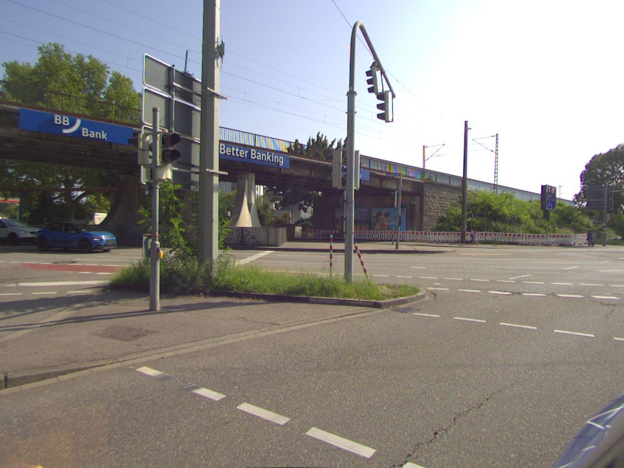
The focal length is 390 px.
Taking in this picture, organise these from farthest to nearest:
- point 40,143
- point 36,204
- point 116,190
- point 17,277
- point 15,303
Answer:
point 36,204, point 116,190, point 40,143, point 17,277, point 15,303

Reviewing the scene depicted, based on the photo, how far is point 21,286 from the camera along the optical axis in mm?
8925

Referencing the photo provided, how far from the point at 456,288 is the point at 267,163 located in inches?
752

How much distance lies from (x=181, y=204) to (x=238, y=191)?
57.6 feet

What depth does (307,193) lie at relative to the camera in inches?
2187

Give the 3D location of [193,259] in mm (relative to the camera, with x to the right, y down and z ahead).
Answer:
(-2823, 580, 9032)

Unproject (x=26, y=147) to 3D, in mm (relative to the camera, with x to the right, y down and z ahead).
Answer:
(-15826, -4603, 20503)

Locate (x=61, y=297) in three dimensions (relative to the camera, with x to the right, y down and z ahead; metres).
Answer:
(-5.22, 1.27, 7.79)

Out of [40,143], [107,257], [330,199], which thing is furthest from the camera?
[330,199]

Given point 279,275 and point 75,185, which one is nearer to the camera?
point 279,275

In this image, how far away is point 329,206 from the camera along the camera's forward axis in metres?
42.8

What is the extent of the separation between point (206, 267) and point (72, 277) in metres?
4.56

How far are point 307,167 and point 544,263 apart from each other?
61.8 feet

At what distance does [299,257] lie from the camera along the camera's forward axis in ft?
55.4

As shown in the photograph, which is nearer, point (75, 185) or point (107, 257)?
point (107, 257)

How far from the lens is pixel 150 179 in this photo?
661 centimetres

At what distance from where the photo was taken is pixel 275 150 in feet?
93.6

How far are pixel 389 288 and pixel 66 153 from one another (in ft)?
70.9

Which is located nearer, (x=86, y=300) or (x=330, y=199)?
(x=86, y=300)

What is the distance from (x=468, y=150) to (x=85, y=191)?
1946 inches

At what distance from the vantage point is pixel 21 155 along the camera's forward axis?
2230 centimetres

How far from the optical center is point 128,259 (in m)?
9.58

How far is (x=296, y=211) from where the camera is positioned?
64822 mm
